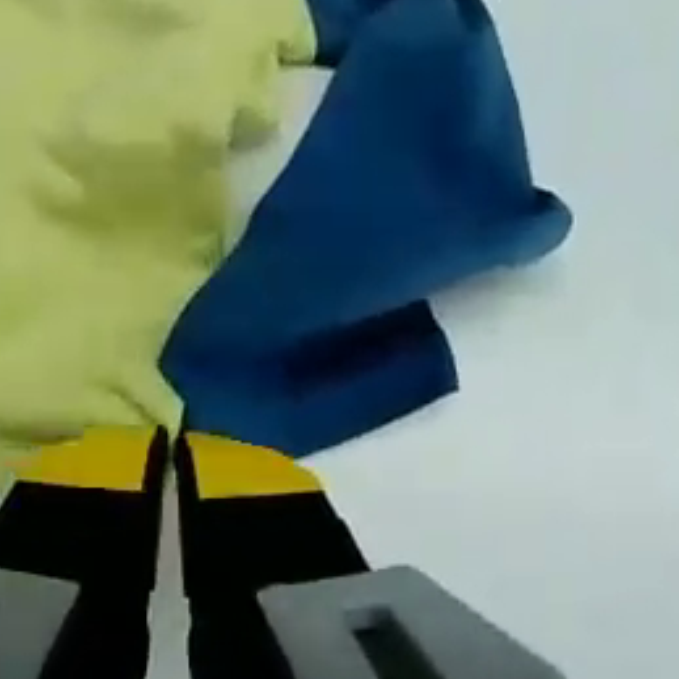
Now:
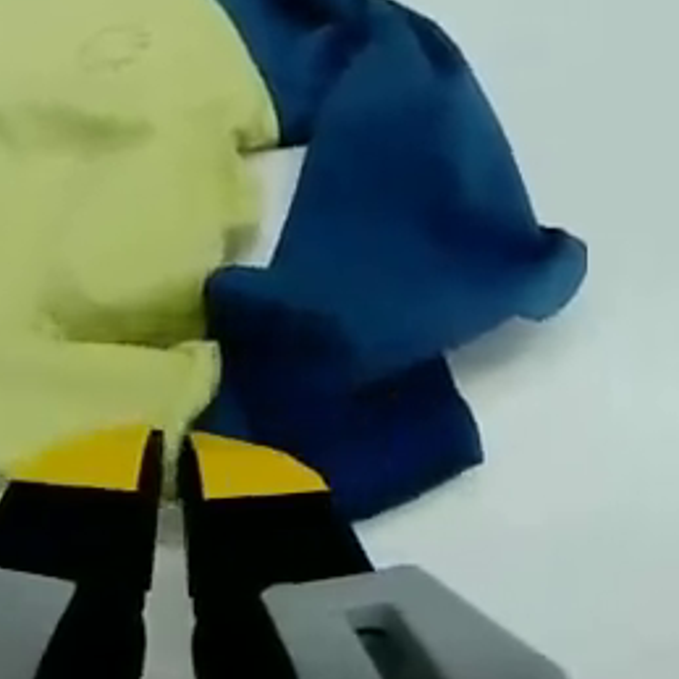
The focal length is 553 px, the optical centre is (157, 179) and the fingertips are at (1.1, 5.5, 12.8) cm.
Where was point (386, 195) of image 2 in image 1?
[406, 124]
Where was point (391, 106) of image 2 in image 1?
[420, 47]
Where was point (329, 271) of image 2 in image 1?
[339, 188]
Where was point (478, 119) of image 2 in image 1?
[495, 75]
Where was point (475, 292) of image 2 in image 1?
[467, 235]
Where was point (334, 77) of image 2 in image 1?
[371, 12]
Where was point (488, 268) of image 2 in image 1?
[482, 215]
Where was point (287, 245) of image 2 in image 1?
[302, 154]
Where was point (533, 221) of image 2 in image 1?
[528, 179]
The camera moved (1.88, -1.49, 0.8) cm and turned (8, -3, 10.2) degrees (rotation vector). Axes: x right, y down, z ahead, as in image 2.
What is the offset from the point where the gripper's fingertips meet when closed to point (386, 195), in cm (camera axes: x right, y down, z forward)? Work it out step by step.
In image 1: (406, 124)
Lens distortion: too large to triangulate
Depth by eye ≈ 16.5 cm
Right of the camera ≈ 7.3 cm
Down from the camera ≈ 0.5 cm
From the fingertips = (right, down, depth) − fingertips = (7.3, 0.5, 16.5) − (1.1, 5.5, 12.8) = (6.2, -5.0, 3.7) cm
Is that point where the fingertips would close? no
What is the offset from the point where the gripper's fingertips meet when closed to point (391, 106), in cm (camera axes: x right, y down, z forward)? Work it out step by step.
In image 1: (420, 47)
Lens distortion: too large to triangulate
Depth by eye ≈ 17.7 cm
Right of the camera ≈ 8.0 cm
Down from the camera ≈ -2.5 cm
From the fingertips = (right, down, depth) − fingertips = (8.0, -2.5, 17.7) − (1.1, 5.5, 12.8) = (6.9, -8.0, 4.9) cm
Is that point where the fingertips would close? no
